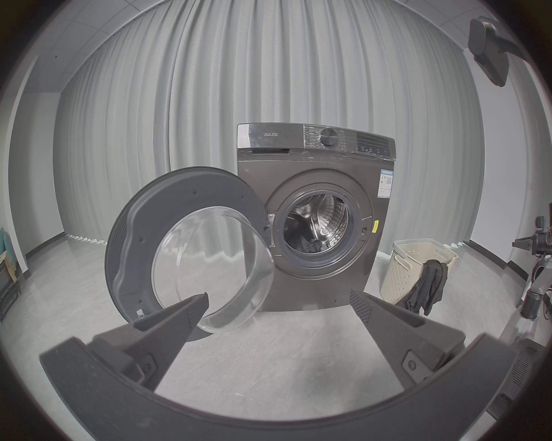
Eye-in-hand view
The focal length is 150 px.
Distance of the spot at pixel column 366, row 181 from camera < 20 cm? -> no
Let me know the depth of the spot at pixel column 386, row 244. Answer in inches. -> 44.9 in
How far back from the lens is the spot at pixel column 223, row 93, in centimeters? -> 78.4 cm
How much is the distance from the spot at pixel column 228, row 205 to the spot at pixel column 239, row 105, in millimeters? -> 885 mm
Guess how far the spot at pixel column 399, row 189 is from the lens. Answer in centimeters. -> 97.7 cm
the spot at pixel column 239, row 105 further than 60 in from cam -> no
